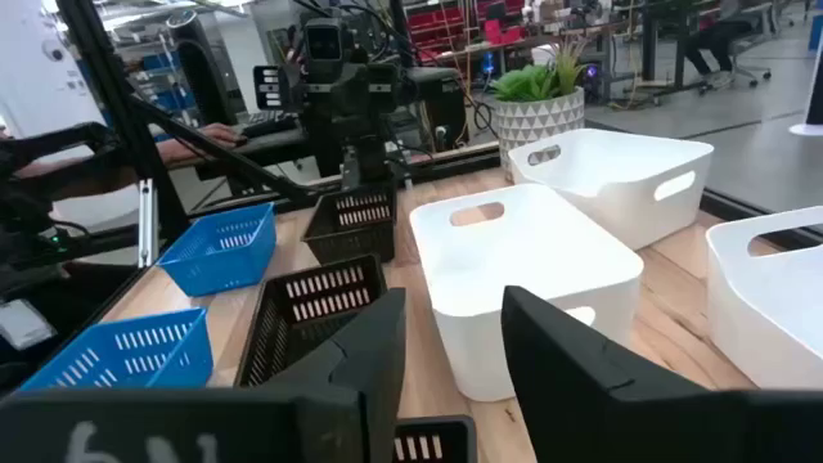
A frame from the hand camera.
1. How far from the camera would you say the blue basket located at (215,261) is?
50.8 cm.
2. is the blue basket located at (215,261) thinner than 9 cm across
No.
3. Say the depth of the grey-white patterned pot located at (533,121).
60.2 cm.
